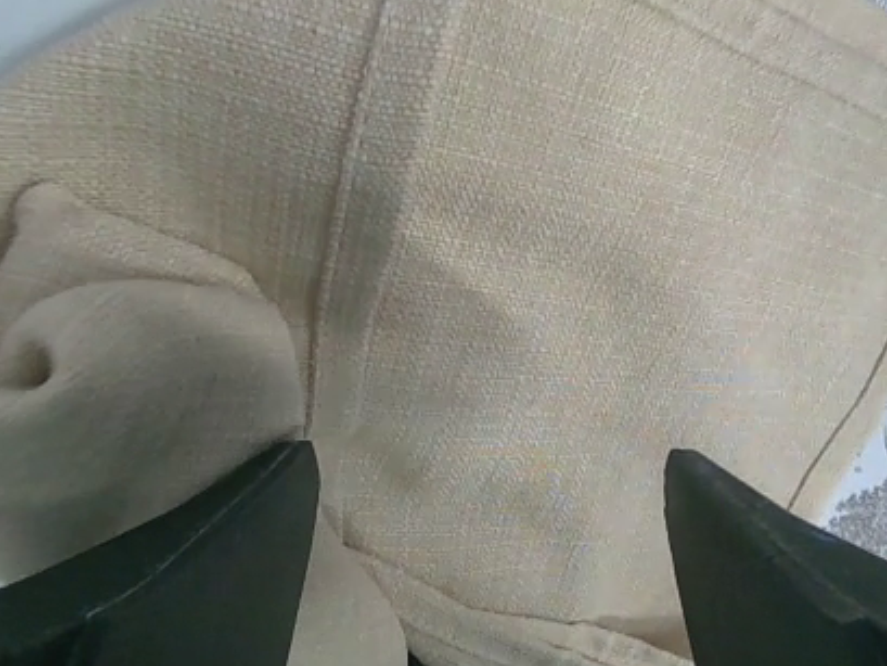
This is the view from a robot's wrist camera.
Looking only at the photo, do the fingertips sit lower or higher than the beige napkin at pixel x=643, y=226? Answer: Lower
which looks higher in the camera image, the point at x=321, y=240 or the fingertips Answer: The point at x=321, y=240
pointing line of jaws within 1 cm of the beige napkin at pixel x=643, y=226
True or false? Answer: False
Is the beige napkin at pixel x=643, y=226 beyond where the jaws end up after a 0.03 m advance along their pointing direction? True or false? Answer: True
